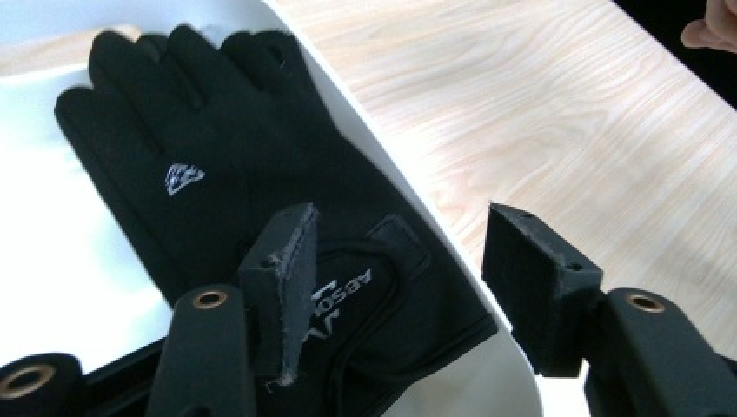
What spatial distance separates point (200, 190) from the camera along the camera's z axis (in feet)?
0.493

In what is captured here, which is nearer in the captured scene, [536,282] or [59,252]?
[536,282]

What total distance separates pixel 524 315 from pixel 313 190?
0.094m

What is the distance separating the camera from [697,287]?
0.322 m

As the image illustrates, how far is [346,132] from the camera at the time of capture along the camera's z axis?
0.625ft

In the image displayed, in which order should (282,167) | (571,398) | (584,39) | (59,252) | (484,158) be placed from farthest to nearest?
(584,39)
(484,158)
(571,398)
(59,252)
(282,167)

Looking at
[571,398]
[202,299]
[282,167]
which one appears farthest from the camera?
[571,398]

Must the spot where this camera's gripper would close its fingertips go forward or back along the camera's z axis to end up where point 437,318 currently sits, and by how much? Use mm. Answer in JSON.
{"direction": "forward", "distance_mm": 30}

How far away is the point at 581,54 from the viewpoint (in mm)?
447

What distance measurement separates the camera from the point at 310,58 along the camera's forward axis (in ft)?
0.640

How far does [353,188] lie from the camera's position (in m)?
0.154

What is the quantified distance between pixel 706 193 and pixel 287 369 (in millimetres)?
482

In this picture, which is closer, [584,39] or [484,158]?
[484,158]

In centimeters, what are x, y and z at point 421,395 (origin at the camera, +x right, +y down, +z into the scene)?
(3.0, 10.7, 21.6)

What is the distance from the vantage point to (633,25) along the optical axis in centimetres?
51.8

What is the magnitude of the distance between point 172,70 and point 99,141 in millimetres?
45

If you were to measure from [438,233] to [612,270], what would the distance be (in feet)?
0.730

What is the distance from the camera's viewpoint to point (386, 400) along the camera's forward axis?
135 mm

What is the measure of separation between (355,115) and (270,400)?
12.9cm

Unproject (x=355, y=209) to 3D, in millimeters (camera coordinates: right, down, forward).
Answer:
(-5, 0, 148)

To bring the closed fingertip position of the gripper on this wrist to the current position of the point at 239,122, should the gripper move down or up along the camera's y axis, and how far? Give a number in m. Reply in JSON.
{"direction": "up", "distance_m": 0.044}

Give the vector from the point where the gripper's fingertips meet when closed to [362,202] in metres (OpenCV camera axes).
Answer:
(-0.012, -0.010, 0.037)

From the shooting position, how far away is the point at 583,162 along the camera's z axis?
35.9 cm

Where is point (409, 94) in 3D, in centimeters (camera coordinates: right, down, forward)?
(3.6, -10.2, 33.8)

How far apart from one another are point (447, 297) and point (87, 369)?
183 millimetres

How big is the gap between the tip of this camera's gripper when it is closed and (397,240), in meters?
0.032

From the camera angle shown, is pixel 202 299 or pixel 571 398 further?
pixel 571 398
